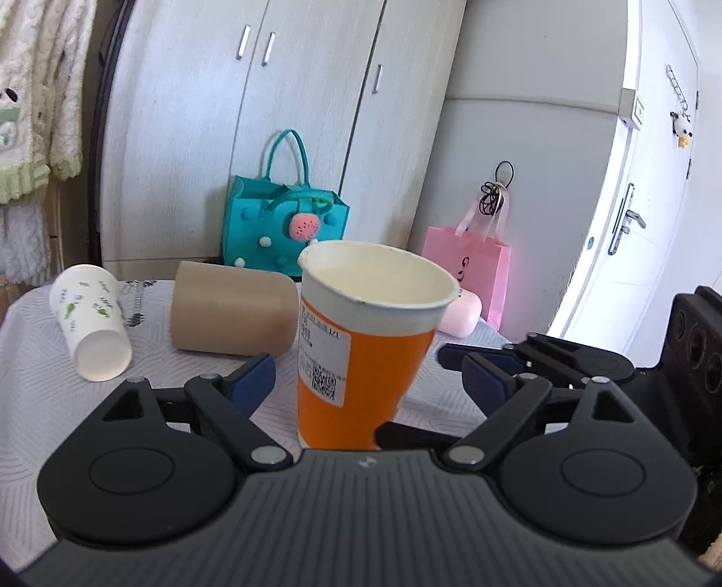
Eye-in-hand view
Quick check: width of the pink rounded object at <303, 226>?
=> Roughly 7.2 centimeters.
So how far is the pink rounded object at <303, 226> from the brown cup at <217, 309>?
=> Roughly 51.9 centimeters.
